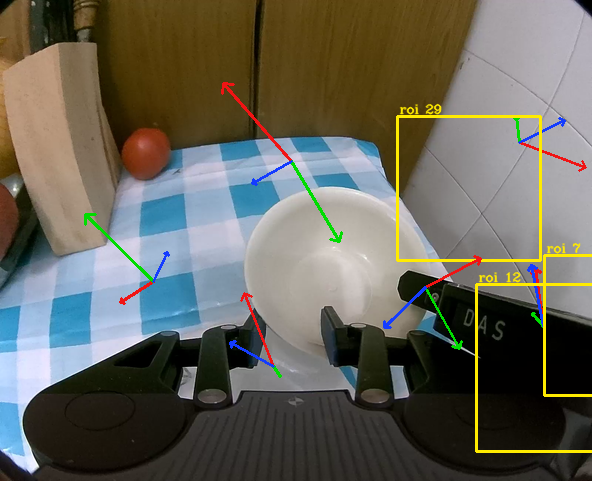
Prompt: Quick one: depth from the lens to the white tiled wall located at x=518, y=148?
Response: 31.0 cm

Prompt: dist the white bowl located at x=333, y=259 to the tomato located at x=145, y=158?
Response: 26.0 cm

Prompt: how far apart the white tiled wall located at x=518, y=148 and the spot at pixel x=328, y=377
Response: 43.2 cm

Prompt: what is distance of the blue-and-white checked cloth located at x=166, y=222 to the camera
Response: 27.9 cm

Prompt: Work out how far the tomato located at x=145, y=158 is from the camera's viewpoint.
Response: 28.5 cm

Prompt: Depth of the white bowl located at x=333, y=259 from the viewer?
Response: 17.9 cm

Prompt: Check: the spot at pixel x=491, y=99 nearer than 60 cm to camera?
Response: yes

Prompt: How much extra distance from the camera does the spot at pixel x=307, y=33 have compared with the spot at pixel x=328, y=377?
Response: 8.0 cm

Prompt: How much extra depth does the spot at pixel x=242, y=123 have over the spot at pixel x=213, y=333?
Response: 27.4 cm

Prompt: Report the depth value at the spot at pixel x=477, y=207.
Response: 43.2 cm

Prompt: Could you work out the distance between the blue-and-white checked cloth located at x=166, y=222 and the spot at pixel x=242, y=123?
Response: 19.1 cm

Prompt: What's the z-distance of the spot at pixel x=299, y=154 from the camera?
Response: 38.2 cm

